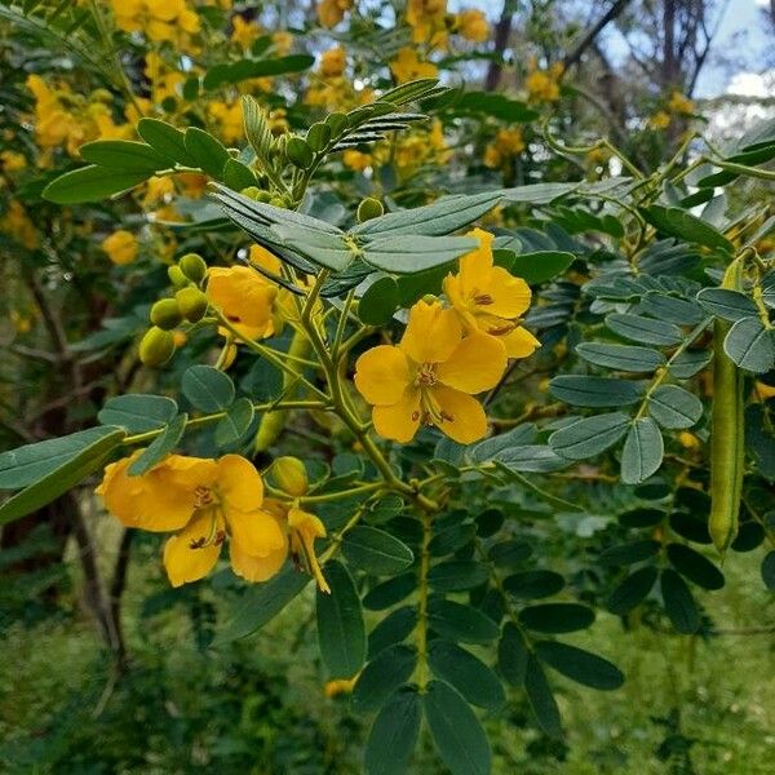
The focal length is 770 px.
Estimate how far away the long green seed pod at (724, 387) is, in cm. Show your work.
Endpoints: (726, 268), (726, 549)
True size ≈ 7.3 cm
Size in pixels = 549 − 268 = 281 px
Distance = focal length × true size ÷ size in pixels = 770 × 7.3 ÷ 281 = 20.0 cm
